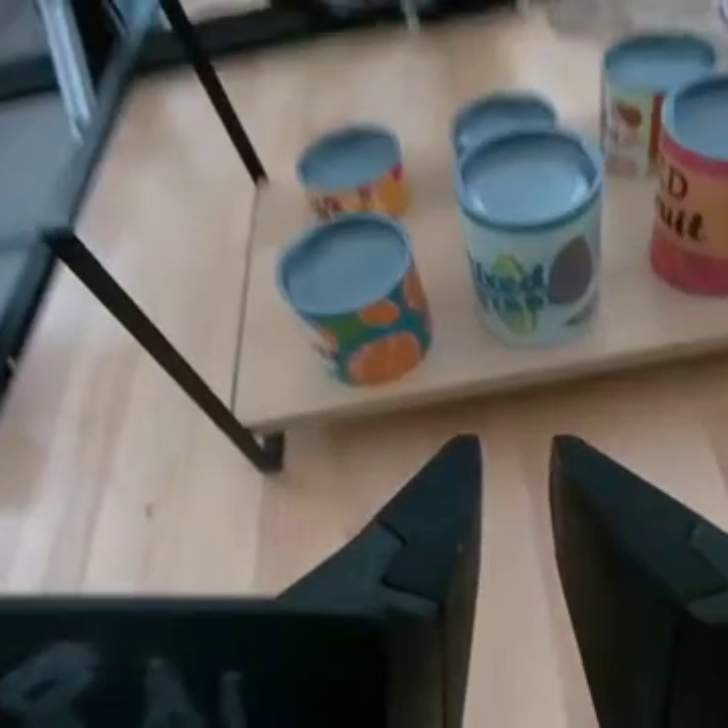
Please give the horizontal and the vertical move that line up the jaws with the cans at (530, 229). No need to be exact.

2 centimeters right, then 1 centimeter up

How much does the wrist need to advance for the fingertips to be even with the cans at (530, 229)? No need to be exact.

Roughly 17 centimeters

